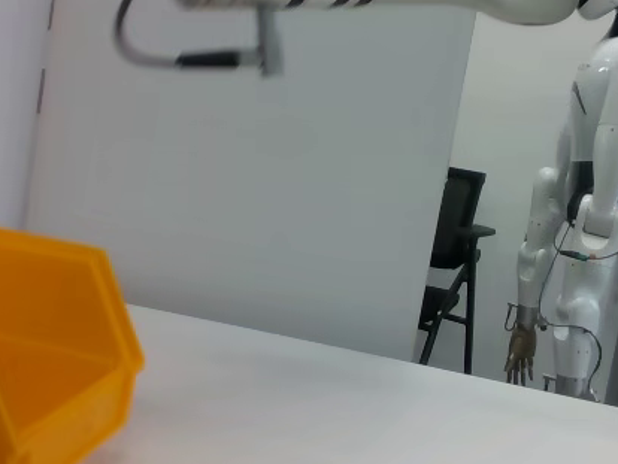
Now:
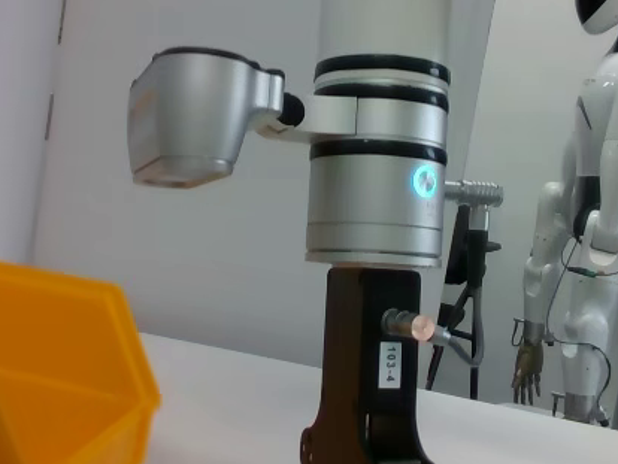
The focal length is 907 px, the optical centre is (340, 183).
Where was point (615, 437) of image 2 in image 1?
[595, 409]
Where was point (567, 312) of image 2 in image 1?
[559, 295]
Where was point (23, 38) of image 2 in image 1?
[14, 11]
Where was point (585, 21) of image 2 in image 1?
[582, 6]
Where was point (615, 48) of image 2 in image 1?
[611, 34]
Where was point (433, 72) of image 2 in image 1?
moved
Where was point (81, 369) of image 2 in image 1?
[65, 330]
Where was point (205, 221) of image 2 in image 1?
[194, 195]
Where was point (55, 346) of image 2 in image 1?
[41, 308]
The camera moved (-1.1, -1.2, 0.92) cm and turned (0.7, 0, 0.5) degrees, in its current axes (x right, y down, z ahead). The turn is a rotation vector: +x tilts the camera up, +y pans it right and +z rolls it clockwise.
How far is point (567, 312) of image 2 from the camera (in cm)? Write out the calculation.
In image 1: (559, 295)
Lens distortion: small
Corrected for the turn = (559, 295) rotated by (-0.7, 0, -0.5) degrees = (560, 304)
Parallax in y = 304 − 312 = -8 px, too small to triangulate
Estimated depth ≈ 185.7 cm
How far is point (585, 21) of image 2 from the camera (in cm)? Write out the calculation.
In image 1: (582, 6)
Lens distortion: small
Corrected for the turn = (582, 6) rotated by (-0.7, 0, -0.5) degrees = (580, 15)
Parallax in y = 15 − 21 = -6 px, too small to triangulate
Estimated depth ≈ 203.5 cm
